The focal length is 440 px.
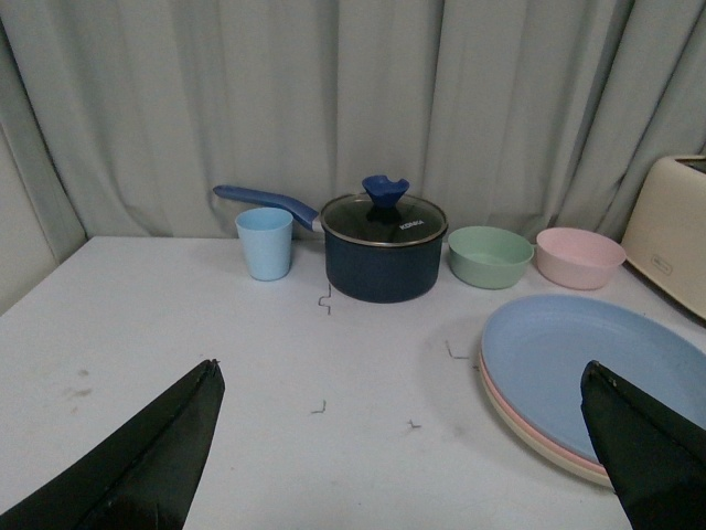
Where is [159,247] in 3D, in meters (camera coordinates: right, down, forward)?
(-0.304, -0.037, 0.690)

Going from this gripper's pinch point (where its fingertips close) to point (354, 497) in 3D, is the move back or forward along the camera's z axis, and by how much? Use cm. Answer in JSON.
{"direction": "forward", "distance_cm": 24.7}

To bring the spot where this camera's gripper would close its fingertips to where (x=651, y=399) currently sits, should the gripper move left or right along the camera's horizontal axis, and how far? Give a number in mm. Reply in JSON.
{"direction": "right", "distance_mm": 50}

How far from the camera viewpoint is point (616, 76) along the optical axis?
555 millimetres

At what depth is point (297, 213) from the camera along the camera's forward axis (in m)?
0.62

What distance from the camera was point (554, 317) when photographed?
0.51 m

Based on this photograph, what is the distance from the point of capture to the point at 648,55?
538 mm

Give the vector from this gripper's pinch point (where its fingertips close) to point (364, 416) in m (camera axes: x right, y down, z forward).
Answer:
(0.002, 0.116, 0.315)

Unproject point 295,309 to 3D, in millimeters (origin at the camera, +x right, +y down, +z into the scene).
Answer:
(-73, 49, 564)

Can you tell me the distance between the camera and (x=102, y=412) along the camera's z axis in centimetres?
41.8

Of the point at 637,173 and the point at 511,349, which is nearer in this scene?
the point at 511,349

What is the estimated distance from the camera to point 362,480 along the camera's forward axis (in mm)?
360

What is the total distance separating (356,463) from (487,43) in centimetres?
48.9

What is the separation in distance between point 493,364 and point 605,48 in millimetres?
427

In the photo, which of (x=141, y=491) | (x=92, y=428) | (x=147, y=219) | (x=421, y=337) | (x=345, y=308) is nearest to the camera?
(x=141, y=491)

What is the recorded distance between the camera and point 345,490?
0.35 m

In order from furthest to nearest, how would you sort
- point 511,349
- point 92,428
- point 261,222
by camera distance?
point 261,222
point 511,349
point 92,428

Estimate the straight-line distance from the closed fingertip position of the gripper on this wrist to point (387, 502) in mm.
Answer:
293

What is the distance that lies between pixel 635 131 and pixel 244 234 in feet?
1.80

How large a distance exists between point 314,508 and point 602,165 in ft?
1.91

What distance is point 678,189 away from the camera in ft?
1.86

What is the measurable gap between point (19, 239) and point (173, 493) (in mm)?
652

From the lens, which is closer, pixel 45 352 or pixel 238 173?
pixel 45 352

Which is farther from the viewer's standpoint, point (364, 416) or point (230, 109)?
point (230, 109)

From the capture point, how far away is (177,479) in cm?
8.0

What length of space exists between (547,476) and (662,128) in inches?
19.64

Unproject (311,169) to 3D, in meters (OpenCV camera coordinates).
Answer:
(-0.059, -0.147, 0.634)
